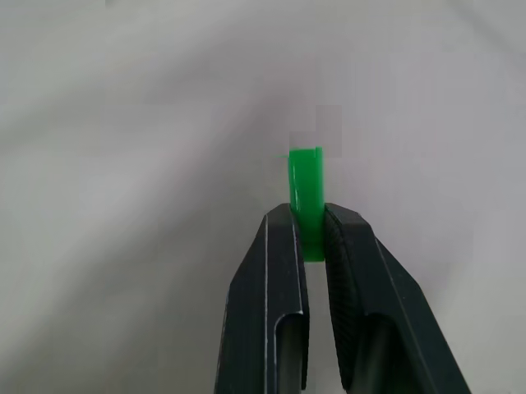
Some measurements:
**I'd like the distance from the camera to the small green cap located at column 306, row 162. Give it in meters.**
about 0.092 m

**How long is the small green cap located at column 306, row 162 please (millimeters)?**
about 31 mm

